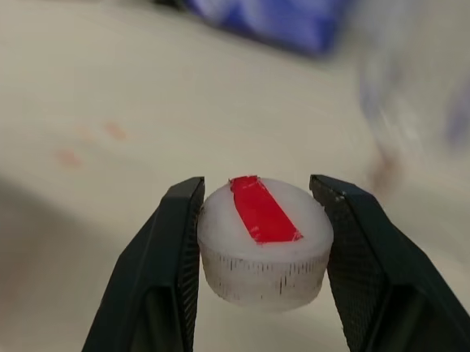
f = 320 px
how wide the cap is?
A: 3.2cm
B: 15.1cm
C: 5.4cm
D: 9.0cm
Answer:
A
